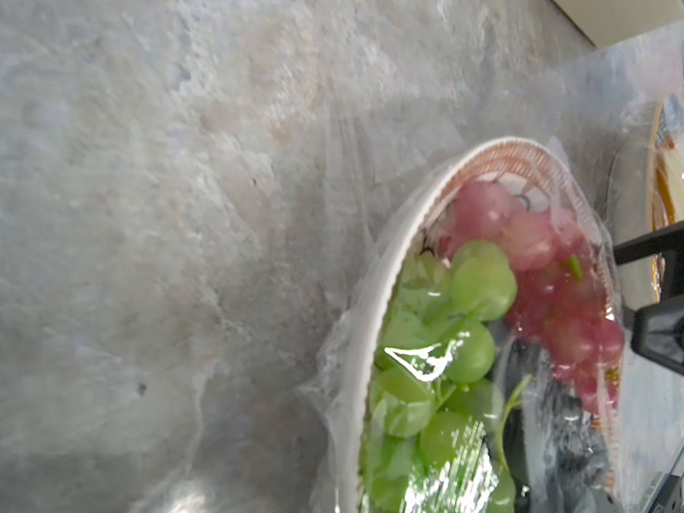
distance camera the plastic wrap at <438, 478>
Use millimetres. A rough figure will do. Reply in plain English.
That's 116 mm.
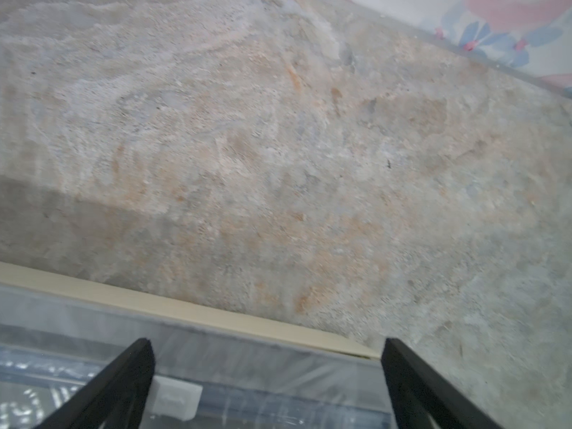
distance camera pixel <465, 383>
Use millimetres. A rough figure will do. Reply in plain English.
That's 214 mm.
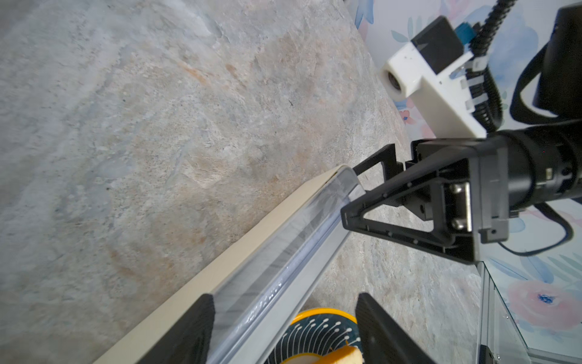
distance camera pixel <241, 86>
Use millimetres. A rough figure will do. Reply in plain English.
That's 226 mm.
